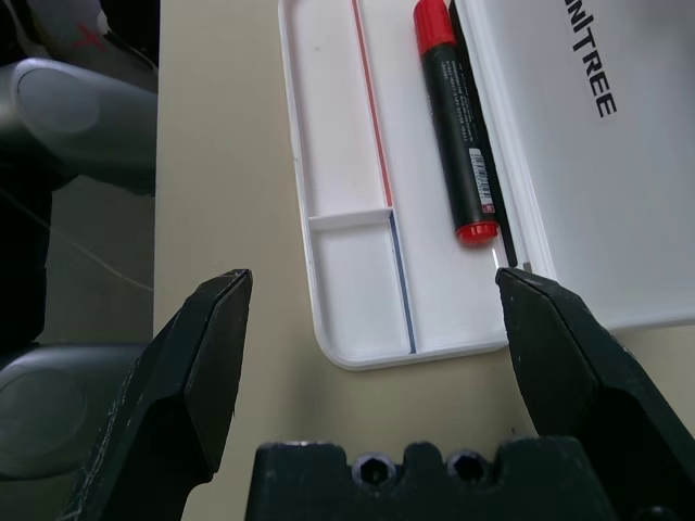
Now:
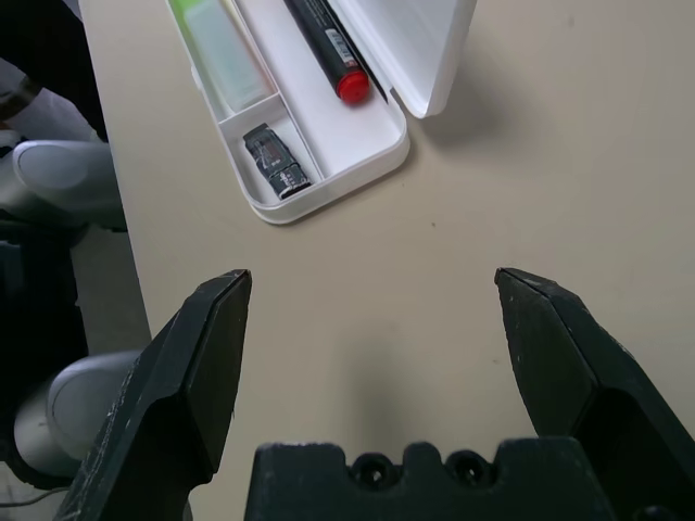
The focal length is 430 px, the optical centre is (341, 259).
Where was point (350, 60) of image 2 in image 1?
[488, 203]
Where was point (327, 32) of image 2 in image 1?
[471, 151]
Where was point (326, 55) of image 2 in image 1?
[459, 180]
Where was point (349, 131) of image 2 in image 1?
[454, 283]
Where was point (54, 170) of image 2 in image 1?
[60, 106]
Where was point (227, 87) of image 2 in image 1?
[325, 159]
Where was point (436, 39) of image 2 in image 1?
[634, 291]
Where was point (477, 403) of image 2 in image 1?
out of view
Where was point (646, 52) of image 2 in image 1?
out of view
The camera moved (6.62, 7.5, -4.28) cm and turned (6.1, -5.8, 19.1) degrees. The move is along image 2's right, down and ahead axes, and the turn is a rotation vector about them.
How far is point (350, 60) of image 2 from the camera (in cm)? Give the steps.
In image 1: (488, 203)
Lens distortion: small
Without the rotation = (488, 203) rotated by (-6.1, 5.8, -19.1) degrees = (515, 194)
Disparity in x = 515 - 350 = 165 px
Pixels from centre = 515 - 341 = 174 px
Depth = (focal length * move right - pixels from centre * move ahead) / disparity = (430 * 6.62 - 174 * (-4.28)) / 165 = (2846.6 - (-744.72)) / 165 = 3591.32 / 165 = 21.8 cm
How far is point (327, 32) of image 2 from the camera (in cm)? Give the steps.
In image 1: (471, 151)
Lens distortion: small
Without the rotation = (471, 151) rotated by (-6.1, 5.8, -19.1) degrees = (479, 152)
Disparity in x = 479 - 327 = 152 px
Pixels from centre = 479 - 341 = 138 px
Depth = (focal length * move right - pixels from centre * move ahead) / disparity = (430 * 6.62 - 138 * (-4.28)) / 152 = (2846.6 - (-590.64)) / 152 = 3437.24 / 152 = 22.6 cm
